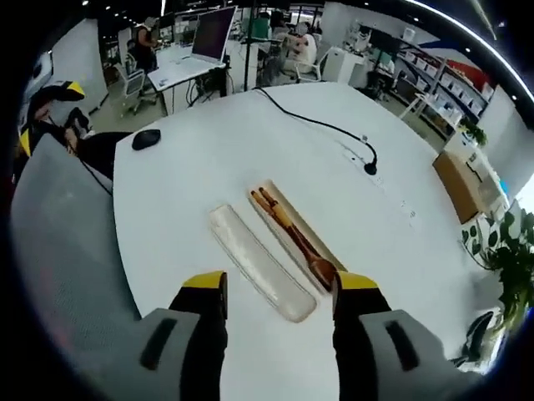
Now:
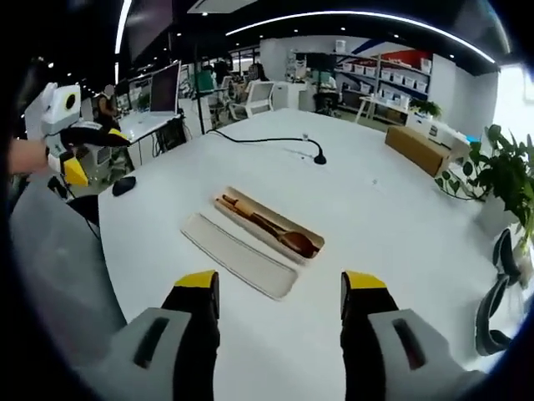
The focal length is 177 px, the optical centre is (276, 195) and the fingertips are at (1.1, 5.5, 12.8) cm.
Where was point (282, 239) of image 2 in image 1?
[313, 265]
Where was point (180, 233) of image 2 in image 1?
[205, 226]
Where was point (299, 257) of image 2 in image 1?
[323, 289]
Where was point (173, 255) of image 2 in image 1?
[195, 251]
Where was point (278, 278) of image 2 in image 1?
[298, 304]
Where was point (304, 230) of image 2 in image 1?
[334, 259]
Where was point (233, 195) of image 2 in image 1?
[272, 193]
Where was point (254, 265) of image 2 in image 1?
[280, 284]
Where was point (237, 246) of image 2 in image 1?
[267, 259]
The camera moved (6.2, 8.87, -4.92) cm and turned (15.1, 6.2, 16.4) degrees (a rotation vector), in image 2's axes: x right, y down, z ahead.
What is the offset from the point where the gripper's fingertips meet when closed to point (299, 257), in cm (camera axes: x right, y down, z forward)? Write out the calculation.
Match in image 1: (323, 289)
Lens distortion: too large to triangulate
Depth ≈ 24.8 cm
Right of the camera ≈ 3.5 cm
Down from the camera ≈ 9.2 cm
Offset = (right, down, depth) - fingertips = (3.5, 9.2, 24.8) - (1.1, 5.5, 12.8) = (2.4, 3.7, 12.0) cm
Would the fingertips close on that exact spot? no
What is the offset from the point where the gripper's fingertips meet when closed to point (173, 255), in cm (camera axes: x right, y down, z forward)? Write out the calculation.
Match in image 1: (195, 251)
Lens distortion: large, but it has little effect on this depth
With the camera's turn undone = (195, 251) rotated by (-15.1, -6.2, -16.4) degrees = (187, 343)
Parallax in y = 343 - 255 = 88 px
Pixels from centre = 343 - 195 = 148 px
Depth = (focal length · move down - pixels from centre · move ahead) / parallax = (177 · 8.87 - 148 · (-4.92)) / 88 = (1569.99 - (-728.16)) / 88 = 2298.15 / 88 = 26.1 cm
Right of the camera ≈ -18.0 cm
Down from the camera ≈ 10.6 cm
Offset = (right, down, depth) - fingertips = (-18.0, 10.6, 26.1) - (1.1, 5.5, 12.8) = (-19.1, 5.1, 13.3) cm
Would the fingertips close on that exact spot? no
